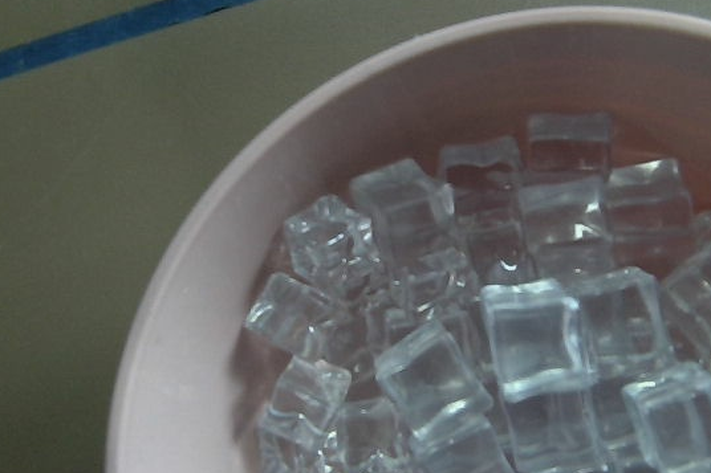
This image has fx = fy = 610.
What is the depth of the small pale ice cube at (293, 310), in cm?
17.3
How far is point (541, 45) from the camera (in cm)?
13.5
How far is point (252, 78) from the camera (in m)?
0.227
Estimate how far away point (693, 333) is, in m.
0.167
